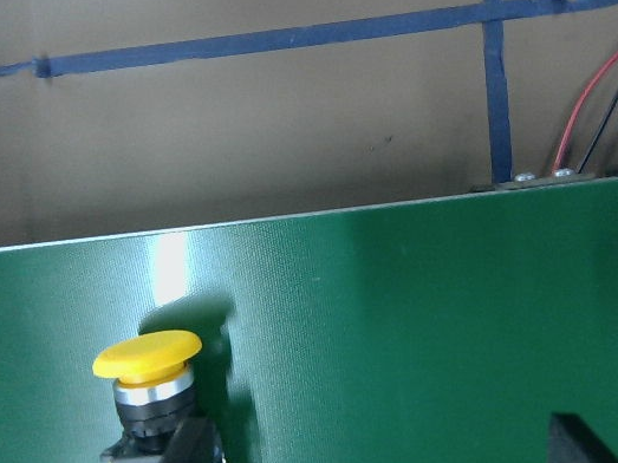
Say the depth of the yellow button at pixel x=151, y=400. In centimeters, please. Leave out the unit.

21.3

What's the depth to the spot at x=584, y=378? In centimeters, please. Leave out the unit.

20.5

Is the spot at x=30, y=434 less than 55 cm from the camera?

yes

At what distance from the camera does the spot at x=437, y=378 appear? In centimeters, please. Leave out the unit.

21.3

Depth reading at the spot at x=199, y=233? In centimeters, please. Leave out the unit.

22.4

Measure the spot at x=590, y=362 to the yellow button at pixel x=151, y=400, straight line. In centimeters, please. Leave out the unit.

16.8

In three-dimensional space, how far apart are the spot at x=137, y=330 and the spot at x=199, y=233? In centimeters, please. Leave out the unit.

4.8

Estimate the distance between the camera and the spot at x=590, y=362. In centimeters, please. Leave out the unit.

20.4

